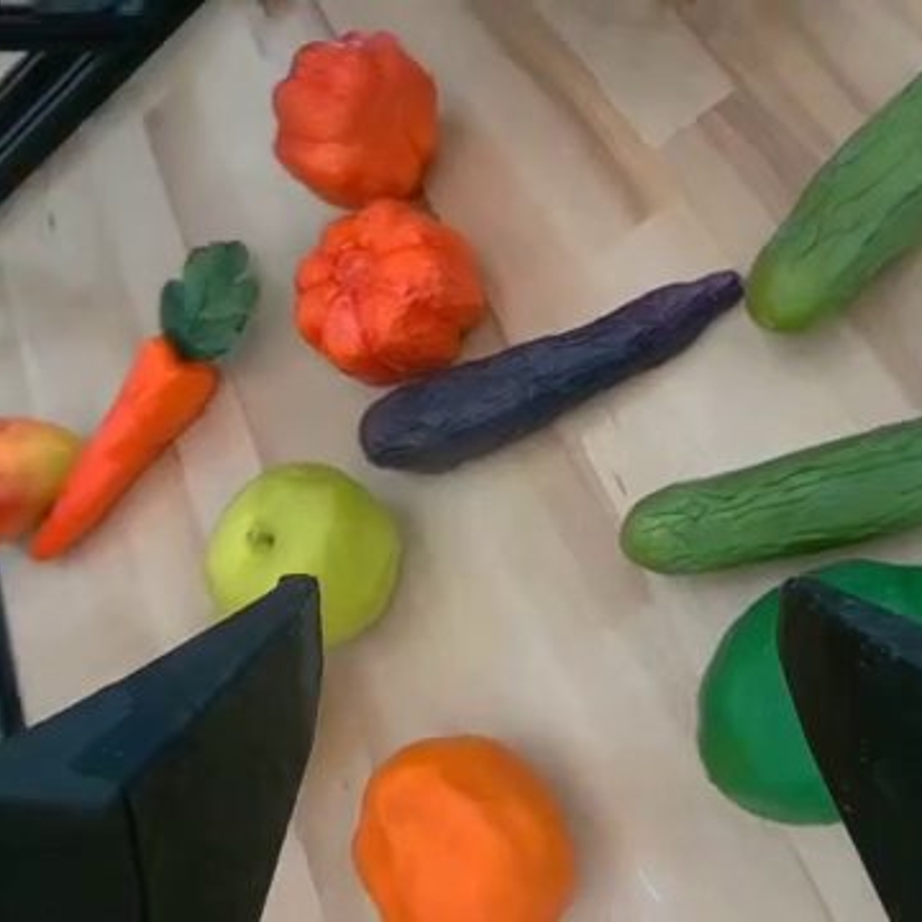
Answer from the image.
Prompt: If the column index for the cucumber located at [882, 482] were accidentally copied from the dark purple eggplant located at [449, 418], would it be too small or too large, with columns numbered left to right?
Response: too small

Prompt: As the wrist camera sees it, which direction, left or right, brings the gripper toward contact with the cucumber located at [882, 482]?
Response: right

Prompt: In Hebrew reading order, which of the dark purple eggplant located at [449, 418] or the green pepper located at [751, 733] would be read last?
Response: the dark purple eggplant

